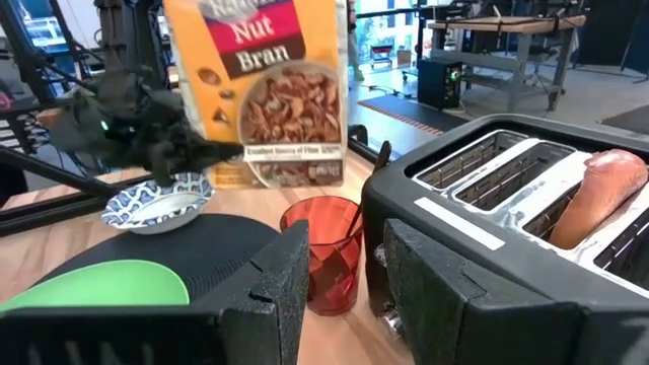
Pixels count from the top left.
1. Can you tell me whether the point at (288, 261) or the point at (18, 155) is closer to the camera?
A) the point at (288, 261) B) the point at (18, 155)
A) the point at (288, 261)
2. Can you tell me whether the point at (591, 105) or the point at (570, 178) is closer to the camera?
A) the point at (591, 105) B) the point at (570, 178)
B) the point at (570, 178)
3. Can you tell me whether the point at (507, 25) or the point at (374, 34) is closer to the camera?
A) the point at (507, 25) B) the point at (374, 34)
A) the point at (507, 25)
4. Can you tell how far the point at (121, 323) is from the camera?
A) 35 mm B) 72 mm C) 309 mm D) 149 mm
A) 35 mm
